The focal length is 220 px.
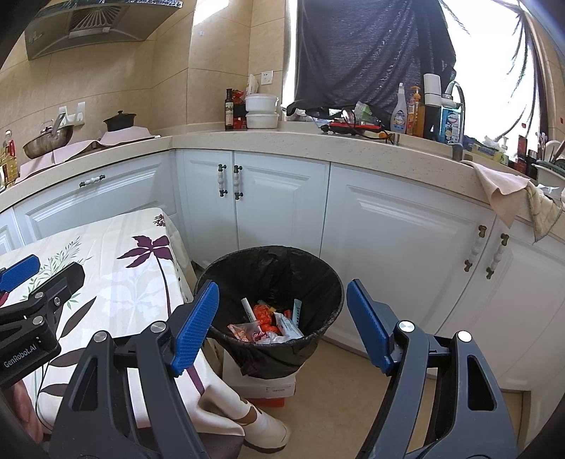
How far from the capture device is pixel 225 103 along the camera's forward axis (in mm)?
1005

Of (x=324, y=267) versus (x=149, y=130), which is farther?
(x=149, y=130)

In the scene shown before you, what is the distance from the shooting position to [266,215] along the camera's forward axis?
70.4 centimetres

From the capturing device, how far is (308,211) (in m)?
0.61

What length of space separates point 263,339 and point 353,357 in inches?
24.51

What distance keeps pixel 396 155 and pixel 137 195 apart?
3.138ft

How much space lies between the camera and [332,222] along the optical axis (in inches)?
22.65

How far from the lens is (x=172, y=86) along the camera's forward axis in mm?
909

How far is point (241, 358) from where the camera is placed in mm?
302

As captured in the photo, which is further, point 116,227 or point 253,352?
point 116,227

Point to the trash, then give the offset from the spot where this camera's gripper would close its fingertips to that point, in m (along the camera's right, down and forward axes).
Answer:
(268, 325), offset (-0.032, 0.172, 0.305)

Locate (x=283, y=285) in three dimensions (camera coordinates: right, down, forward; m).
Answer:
(0.001, 0.139, 0.513)

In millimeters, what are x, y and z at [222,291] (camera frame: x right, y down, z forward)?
(-128, 135, 436)

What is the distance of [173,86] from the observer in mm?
905

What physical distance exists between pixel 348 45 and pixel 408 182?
3.195 ft

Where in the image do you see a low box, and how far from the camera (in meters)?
[268, 387], 0.431 meters

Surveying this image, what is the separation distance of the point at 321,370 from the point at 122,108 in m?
1.77

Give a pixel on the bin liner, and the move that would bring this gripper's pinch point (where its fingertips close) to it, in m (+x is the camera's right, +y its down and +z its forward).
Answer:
[272,360], offset (-0.018, 0.166, 0.159)

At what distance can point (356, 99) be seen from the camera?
0.92 meters

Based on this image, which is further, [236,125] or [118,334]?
[236,125]
